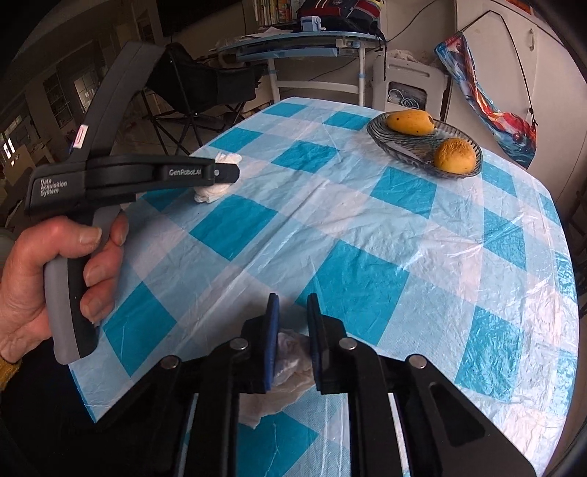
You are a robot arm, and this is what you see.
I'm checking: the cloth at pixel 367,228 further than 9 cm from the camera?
Yep.

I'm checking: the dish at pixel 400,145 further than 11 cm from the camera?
Yep.

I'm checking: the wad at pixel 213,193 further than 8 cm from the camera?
Yep.

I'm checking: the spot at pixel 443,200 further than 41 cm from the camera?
Nope.

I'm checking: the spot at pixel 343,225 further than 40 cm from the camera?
Nope.

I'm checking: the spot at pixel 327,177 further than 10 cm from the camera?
Yep.

